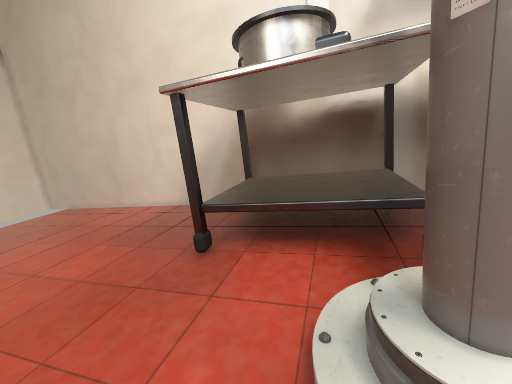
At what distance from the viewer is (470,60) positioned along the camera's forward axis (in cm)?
27.0

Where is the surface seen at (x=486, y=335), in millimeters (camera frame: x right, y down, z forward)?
(314, 196, 315)

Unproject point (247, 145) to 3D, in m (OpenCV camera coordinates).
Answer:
(-0.060, -0.327, 1.624)

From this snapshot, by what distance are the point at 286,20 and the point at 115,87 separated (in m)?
1.712

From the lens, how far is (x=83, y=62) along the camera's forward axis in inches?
79.76

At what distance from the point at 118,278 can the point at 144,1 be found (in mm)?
1966

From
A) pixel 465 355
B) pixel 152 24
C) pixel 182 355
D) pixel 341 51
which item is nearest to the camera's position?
pixel 465 355

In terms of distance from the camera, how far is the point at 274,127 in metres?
1.651

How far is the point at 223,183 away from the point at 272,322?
137.8cm

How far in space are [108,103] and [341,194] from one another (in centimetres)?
214.5

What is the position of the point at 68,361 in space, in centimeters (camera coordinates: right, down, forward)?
(-45.2, 40.8, 55.7)

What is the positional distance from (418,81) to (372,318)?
4.803ft

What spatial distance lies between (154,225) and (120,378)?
45.03 inches

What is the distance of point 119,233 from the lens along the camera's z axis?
4.850 ft

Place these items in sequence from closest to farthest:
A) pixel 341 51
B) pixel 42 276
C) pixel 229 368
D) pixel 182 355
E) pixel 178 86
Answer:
pixel 229 368
pixel 182 355
pixel 341 51
pixel 178 86
pixel 42 276

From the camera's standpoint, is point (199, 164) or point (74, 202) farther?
point (74, 202)

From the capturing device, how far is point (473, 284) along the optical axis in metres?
0.312

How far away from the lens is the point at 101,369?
0.525 meters

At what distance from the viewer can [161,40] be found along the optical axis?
69.27 inches

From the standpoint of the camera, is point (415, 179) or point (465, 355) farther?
point (415, 179)

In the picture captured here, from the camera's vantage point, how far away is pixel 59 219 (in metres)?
2.077

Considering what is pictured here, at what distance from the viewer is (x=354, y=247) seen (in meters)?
0.938

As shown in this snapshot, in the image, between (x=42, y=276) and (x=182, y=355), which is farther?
(x=42, y=276)
